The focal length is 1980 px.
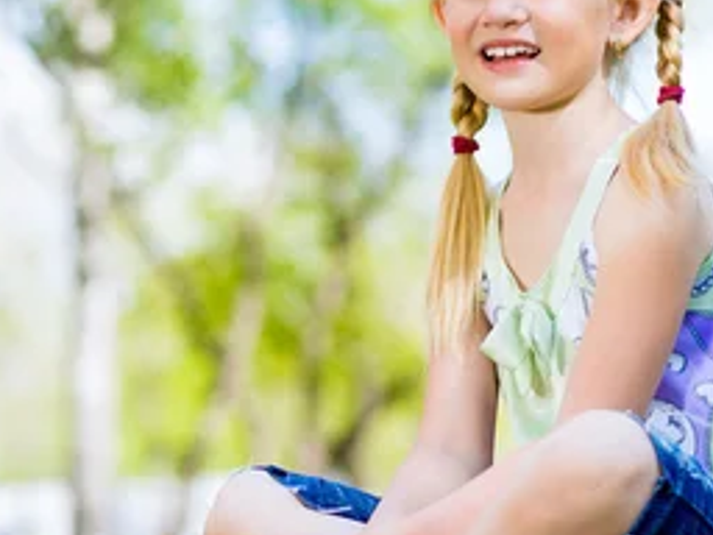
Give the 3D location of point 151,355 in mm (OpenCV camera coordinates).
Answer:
(-4059, 1742, 39163)

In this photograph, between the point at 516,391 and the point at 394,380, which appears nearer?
the point at 516,391

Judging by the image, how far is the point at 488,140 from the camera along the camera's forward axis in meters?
5.09

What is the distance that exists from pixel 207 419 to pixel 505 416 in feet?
71.5

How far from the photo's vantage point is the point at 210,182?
3035cm

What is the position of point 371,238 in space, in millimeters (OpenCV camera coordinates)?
(254, -492, 33321)

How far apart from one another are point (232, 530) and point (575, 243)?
999 mm

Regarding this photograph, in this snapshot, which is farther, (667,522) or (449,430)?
(449,430)

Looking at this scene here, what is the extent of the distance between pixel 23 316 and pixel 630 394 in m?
46.8

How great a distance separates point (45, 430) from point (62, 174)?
42.7m

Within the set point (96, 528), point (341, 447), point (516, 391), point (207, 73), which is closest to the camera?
point (516, 391)

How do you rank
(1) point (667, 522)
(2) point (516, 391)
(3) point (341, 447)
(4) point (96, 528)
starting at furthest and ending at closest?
(3) point (341, 447)
(4) point (96, 528)
(2) point (516, 391)
(1) point (667, 522)

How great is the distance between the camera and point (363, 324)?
33.6 metres

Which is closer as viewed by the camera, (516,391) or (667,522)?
(667,522)

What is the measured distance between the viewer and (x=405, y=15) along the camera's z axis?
80.1ft

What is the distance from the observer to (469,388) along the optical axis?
4503 millimetres

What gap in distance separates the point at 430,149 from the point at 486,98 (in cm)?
2428

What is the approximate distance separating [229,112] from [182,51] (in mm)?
2852

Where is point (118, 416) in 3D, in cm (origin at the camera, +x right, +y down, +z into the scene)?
(-597, 374, 4946)

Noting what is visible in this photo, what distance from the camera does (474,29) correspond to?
4.30 metres

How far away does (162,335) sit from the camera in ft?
126

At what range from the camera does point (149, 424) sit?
39.5 metres

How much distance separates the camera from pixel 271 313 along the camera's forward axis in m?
32.9
